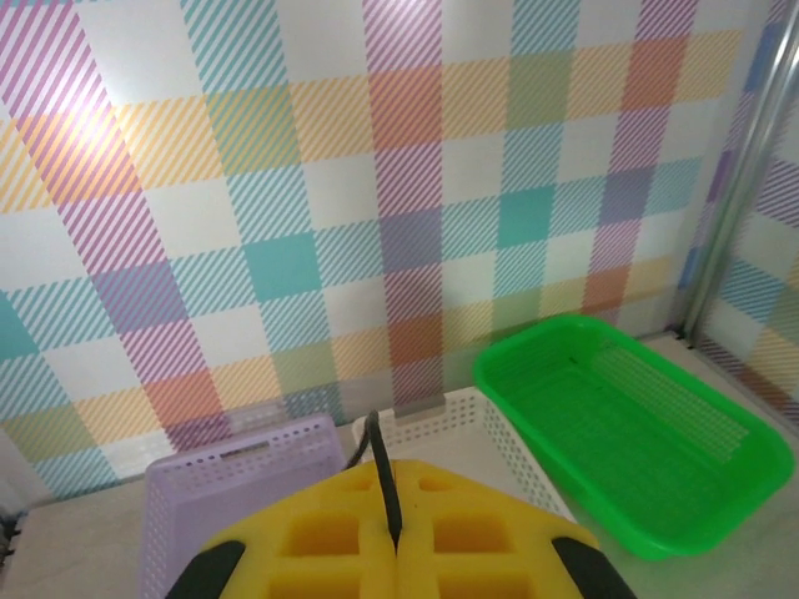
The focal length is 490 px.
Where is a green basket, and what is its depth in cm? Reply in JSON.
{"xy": [667, 461], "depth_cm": 69.7}
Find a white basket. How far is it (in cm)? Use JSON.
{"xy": [465, 437], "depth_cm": 75.3}
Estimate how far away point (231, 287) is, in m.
0.623
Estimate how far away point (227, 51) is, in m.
0.483
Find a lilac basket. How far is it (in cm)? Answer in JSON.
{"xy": [209, 487], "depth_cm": 69.6}
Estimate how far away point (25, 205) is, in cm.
49.9
